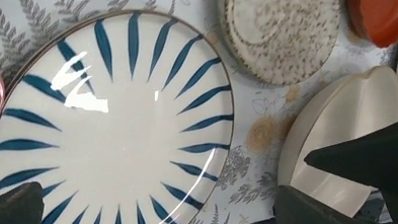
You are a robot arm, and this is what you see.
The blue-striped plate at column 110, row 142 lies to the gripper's left.
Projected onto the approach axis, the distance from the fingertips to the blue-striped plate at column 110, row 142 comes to 4.2 in.
